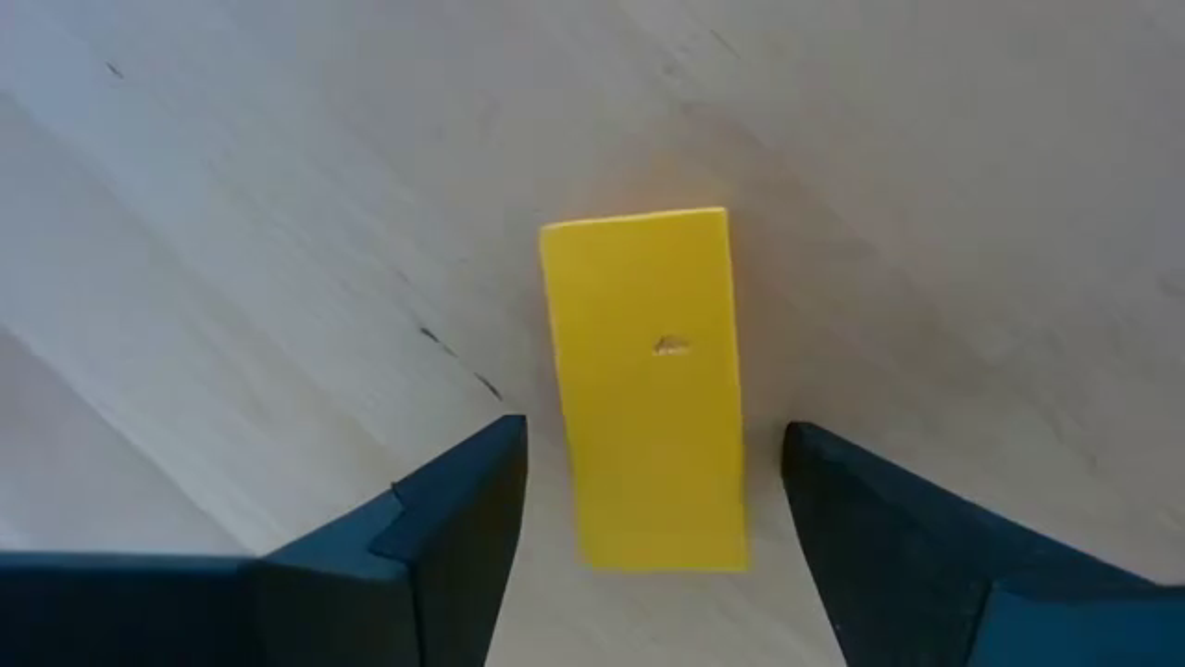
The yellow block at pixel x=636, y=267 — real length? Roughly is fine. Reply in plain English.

I'd say 6 centimeters.

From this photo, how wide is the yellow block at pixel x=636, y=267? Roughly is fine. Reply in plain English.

It's about 3 centimeters across.

